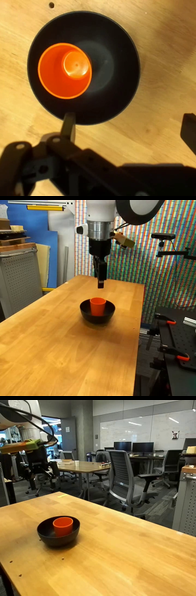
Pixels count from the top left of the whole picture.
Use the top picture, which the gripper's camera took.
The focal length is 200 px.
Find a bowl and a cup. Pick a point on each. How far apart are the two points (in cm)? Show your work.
Bowl: pixel (120, 68), depth ≈ 34.1 cm
Cup: pixel (54, 75), depth ≈ 33.1 cm
Gap in the image plane ≈ 11.2 cm
Depth gap = 34.1 - 33.1 = 1.0 cm
Total distance = √(gap in the image plane² + depth gap²) = √(11.2² + 1.0²) = 11.2 cm
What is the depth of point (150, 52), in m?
0.34
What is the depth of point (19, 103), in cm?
39.9
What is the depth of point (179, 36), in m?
0.33
